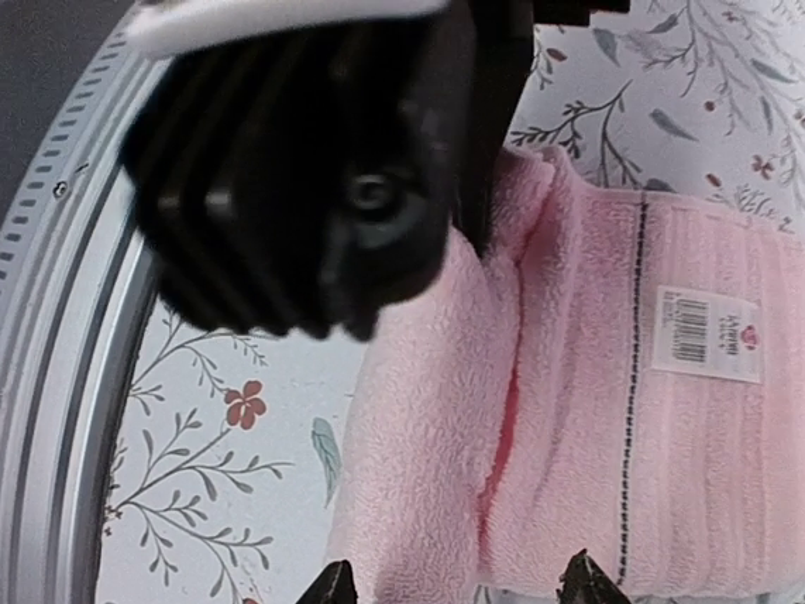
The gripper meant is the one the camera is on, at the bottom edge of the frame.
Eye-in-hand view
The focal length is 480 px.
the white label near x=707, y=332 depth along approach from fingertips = 0.085 metres
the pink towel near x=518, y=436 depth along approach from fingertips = 0.057 metres
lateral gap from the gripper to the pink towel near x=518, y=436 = 0.019 metres right
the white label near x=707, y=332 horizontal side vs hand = right
